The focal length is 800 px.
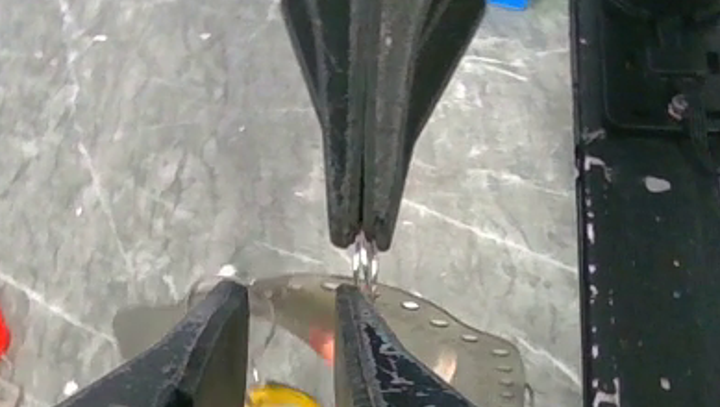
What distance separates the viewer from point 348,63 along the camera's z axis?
0.495ft

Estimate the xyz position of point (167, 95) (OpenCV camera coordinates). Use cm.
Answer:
(-11.0, -6.2, 45.2)

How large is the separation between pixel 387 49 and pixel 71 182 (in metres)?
0.316

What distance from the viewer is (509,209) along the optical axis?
0.389m

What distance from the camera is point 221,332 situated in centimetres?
11.3

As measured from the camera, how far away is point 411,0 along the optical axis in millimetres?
148

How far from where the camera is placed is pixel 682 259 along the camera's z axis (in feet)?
1.197

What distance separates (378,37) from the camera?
150mm

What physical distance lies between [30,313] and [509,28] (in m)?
0.299

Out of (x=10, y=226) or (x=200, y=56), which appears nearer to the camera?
(x=10, y=226)

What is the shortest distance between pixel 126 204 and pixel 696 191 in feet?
0.923

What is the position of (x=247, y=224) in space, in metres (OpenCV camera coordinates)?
(-0.057, 0.011, 0.397)

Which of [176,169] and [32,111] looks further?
[32,111]

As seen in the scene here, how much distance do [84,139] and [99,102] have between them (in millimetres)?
27

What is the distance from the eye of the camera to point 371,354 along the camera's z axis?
4.12 inches

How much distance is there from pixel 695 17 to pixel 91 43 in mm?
345

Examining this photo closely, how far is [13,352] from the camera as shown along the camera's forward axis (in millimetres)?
367

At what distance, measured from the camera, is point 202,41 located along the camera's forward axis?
1.558ft

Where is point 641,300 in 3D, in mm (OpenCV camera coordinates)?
(123, 42, 356)

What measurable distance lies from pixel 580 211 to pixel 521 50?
0.109m

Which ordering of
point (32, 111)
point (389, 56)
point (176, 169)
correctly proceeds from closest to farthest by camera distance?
point (389, 56) < point (176, 169) < point (32, 111)

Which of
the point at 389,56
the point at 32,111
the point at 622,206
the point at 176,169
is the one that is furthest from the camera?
the point at 32,111

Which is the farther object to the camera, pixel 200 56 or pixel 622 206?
pixel 200 56
